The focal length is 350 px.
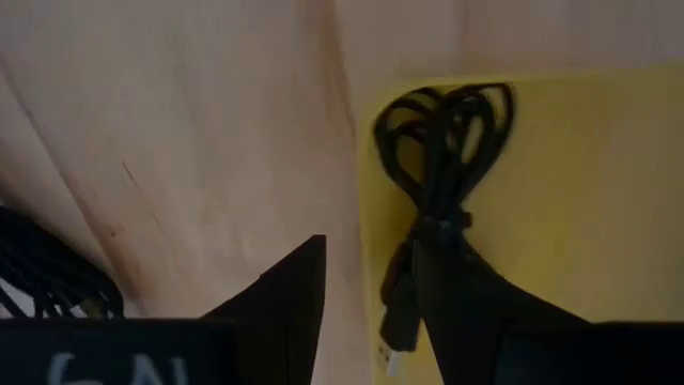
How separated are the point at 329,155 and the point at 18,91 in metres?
0.13

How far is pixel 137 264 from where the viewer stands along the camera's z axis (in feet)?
0.59

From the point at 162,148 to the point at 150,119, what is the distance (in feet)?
0.04

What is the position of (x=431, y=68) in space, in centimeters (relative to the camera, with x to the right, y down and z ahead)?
(3.6, -5.3, 14.5)

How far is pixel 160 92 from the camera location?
0.15 metres

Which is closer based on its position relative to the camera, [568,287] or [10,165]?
[10,165]

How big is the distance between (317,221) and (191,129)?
0.07 metres

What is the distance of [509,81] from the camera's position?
14.7 cm

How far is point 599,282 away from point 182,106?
0.775ft

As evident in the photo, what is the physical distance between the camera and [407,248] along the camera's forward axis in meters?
0.17

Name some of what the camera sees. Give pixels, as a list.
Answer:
- coiled black USB-C cable [440, 135]

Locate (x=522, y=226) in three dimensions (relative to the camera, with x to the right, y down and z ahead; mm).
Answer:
(90, 15, 175)

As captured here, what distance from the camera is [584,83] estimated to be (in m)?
0.15

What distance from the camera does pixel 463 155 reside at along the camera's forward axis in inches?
6.09

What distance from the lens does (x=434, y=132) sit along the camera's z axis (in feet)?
0.48

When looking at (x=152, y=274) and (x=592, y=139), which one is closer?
(x=592, y=139)

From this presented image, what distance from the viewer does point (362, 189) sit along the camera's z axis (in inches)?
6.58

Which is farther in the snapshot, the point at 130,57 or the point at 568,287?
the point at 568,287
